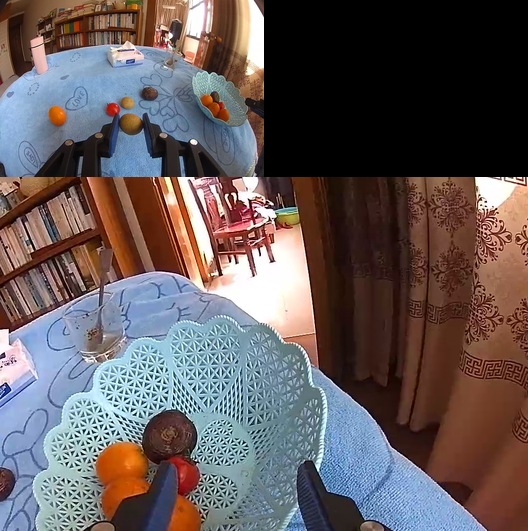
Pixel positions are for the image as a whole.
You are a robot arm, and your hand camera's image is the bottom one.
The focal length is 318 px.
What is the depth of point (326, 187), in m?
0.709
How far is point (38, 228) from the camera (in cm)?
106.3
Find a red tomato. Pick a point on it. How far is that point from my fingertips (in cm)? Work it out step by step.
Where the fingertips would meet: at (236, 477), depth ≈ 12.9 cm
Red tomato: at (186, 474), depth ≈ 19.9 cm
Forward = object depth − fingertip depth = 19.9 − 12.9 = 7.0 cm
Right of the fingertips ≈ -3.2 cm
Down from the fingertips ≈ 1.8 cm
Distance = √(forward² + right² + down²) = √(7.0² + (-3.2)² + 1.8²) = 7.9 cm
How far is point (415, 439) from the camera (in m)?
0.925
